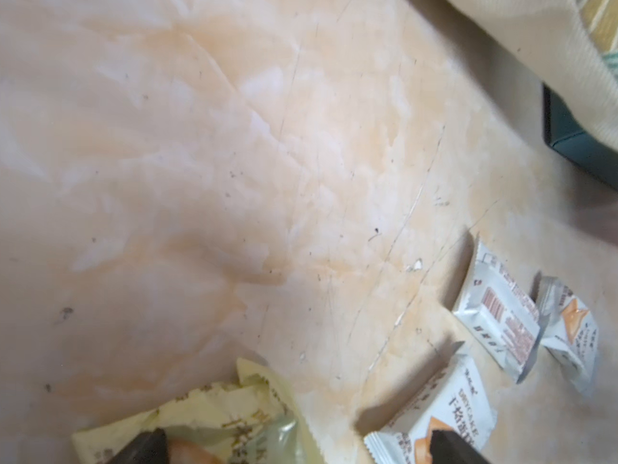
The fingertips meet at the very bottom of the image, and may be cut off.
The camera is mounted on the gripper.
**Question:** In image terms, is the yellow cookie packet at (254, 419) left of the end effector? Write 1 for yes and 0 for no.
**Answer:** 1

**Question:** Tell me how much farther the gripper must advance to line up with the yellow cookie packet at (254, 419). In centimetres, please. Number only.
**Answer:** 1.2

